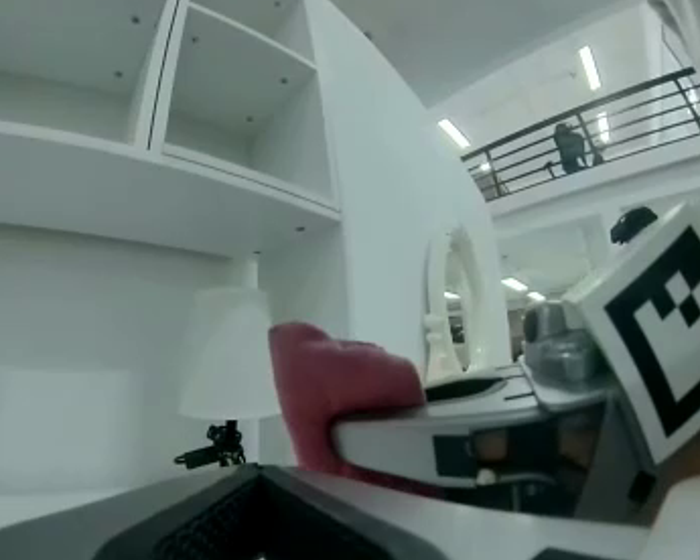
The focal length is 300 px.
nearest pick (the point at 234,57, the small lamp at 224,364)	small lamp at 224,364
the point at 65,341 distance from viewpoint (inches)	12
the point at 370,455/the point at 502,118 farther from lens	point at 502,118
